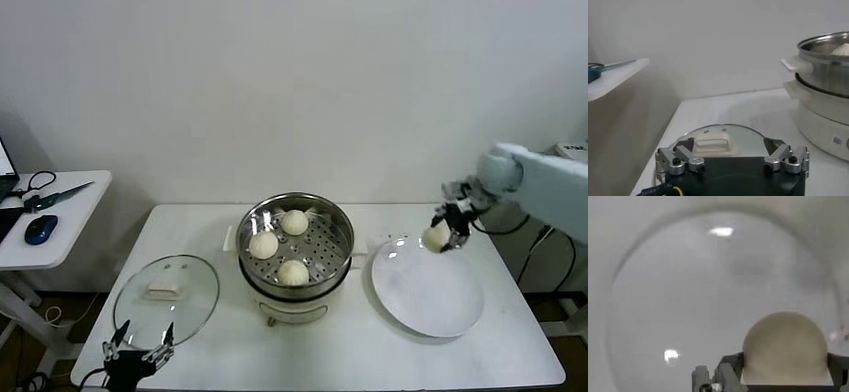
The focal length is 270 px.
distance from camera to the plate at (688, 309) (centimetres): 39
pixel (607, 204) camera depth (centimetres): 39
sensor-to-pixel (698, 222) distance (centimetres): 37
pixel (718, 351) depth from viewpoint (centimetres): 39
true distance pixel (749, 202) to the plate at (688, 309) (centimetres): 17
pixel (642, 291) z distance from camera (centimetres): 38
pixel (642, 291)–pixel (681, 259) distance (centimetres): 7
real distance pixel (607, 204) to pixel (809, 315) (centimetres): 32
